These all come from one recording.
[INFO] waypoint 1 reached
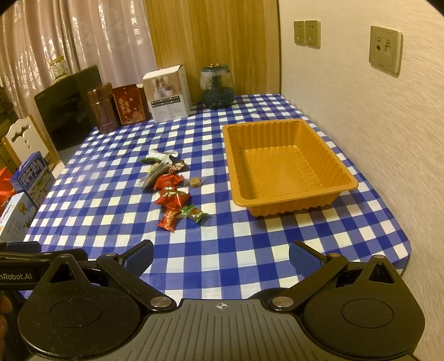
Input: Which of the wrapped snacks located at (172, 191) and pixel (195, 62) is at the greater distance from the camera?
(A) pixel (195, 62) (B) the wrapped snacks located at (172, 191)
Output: (A) pixel (195, 62)
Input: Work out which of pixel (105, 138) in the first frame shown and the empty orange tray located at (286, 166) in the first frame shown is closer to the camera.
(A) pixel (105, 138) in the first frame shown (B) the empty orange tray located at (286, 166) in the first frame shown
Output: (B) the empty orange tray located at (286, 166) in the first frame shown
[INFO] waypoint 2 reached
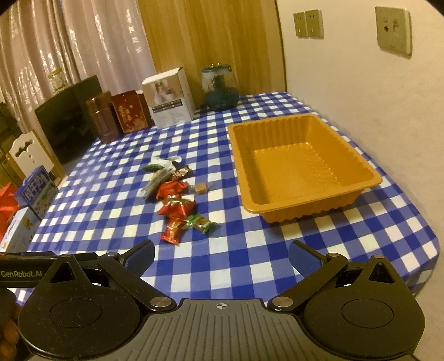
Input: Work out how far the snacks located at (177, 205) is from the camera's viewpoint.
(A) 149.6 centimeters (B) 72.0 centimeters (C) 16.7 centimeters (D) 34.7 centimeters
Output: (D) 34.7 centimeters
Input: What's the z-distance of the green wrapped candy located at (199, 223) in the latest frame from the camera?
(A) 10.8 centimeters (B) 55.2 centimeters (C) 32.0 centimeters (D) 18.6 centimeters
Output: (C) 32.0 centimeters
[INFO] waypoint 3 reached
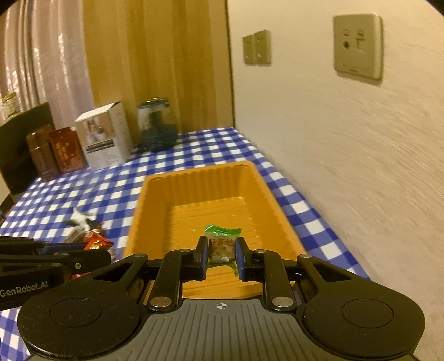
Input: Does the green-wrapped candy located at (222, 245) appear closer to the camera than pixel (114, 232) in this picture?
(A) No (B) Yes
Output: (B) Yes
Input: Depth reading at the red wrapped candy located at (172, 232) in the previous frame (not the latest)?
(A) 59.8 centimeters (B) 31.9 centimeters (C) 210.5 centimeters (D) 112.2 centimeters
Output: (B) 31.9 centimeters
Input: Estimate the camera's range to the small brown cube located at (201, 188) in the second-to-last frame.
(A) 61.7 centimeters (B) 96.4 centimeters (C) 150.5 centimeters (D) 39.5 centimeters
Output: (D) 39.5 centimeters
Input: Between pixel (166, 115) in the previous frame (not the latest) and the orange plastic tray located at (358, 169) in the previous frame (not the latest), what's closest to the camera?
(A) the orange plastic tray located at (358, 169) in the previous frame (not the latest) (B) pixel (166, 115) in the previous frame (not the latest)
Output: (A) the orange plastic tray located at (358, 169) in the previous frame (not the latest)
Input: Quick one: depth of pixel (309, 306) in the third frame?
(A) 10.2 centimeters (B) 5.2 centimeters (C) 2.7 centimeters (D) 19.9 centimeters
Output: (B) 5.2 centimeters
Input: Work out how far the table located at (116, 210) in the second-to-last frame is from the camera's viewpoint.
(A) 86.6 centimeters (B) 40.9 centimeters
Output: (B) 40.9 centimeters
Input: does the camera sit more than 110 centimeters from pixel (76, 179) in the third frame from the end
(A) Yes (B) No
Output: (B) No
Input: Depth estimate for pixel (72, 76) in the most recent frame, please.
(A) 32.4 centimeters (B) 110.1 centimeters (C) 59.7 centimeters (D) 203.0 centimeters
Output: (B) 110.1 centimeters
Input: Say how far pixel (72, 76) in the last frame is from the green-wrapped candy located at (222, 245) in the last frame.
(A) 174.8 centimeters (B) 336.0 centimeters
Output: (A) 174.8 centimeters
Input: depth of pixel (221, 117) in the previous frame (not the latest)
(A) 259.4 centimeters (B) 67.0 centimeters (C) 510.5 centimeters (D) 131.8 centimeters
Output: (B) 67.0 centimeters
